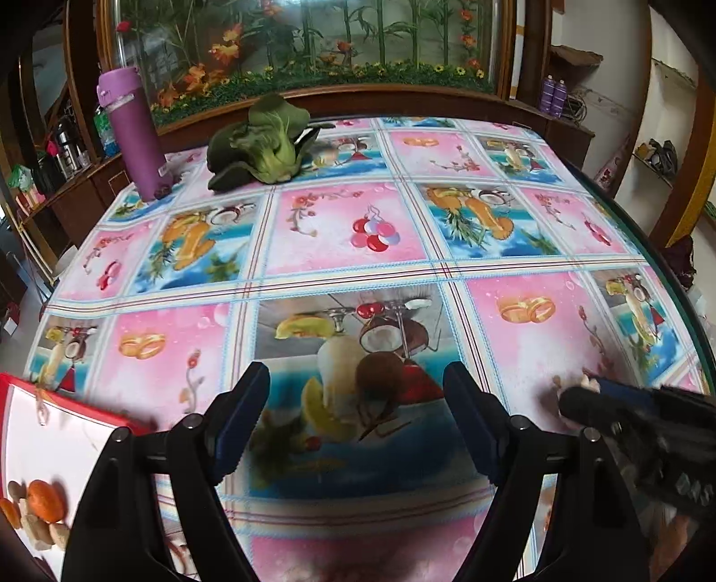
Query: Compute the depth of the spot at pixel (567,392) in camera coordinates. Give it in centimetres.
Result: 9.8
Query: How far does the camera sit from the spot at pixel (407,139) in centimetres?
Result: 34.3
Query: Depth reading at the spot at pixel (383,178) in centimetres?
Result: 27.9
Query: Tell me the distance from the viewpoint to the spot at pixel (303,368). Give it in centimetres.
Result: 14.7
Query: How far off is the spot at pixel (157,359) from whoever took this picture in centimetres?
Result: 14.8
